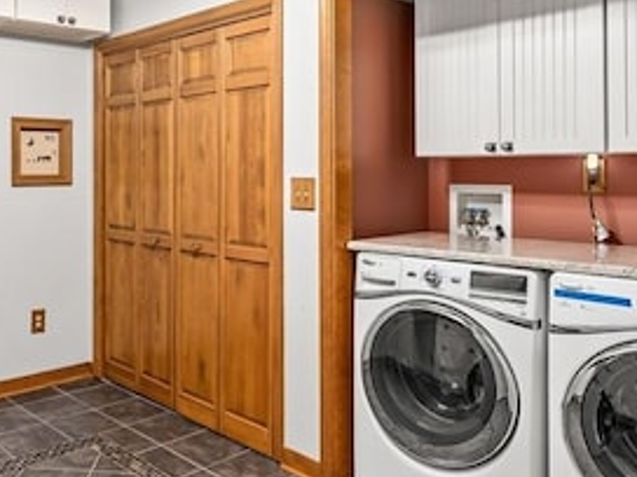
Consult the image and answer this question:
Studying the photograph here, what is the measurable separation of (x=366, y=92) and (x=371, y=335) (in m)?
1.05

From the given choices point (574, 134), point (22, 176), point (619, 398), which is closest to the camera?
point (619, 398)

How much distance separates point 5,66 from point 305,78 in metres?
1.89

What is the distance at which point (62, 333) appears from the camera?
3.97 metres

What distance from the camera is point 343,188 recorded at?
286 centimetres

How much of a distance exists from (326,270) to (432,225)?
852 millimetres

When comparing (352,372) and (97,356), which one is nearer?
(352,372)

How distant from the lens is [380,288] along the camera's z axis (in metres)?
2.74

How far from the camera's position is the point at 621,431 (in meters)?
2.35

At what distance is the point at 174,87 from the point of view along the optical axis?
3462 millimetres

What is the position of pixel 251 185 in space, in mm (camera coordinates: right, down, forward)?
(-329, -253, 3147)

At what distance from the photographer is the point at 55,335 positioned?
3927 mm

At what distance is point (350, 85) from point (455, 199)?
2.91ft

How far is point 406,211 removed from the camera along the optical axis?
3.35 metres

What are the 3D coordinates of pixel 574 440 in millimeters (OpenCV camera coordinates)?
(756, 615, 2361)

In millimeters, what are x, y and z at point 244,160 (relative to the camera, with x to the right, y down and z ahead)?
(-364, -378, 3162)

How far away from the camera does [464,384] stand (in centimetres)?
266

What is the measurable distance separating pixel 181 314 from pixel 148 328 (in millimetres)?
338

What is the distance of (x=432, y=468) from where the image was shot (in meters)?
2.67

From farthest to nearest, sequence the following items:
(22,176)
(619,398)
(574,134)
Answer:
(22,176)
(574,134)
(619,398)

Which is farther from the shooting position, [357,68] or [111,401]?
[111,401]

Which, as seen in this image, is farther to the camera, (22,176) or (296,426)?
(22,176)

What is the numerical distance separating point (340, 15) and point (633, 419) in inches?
68.9
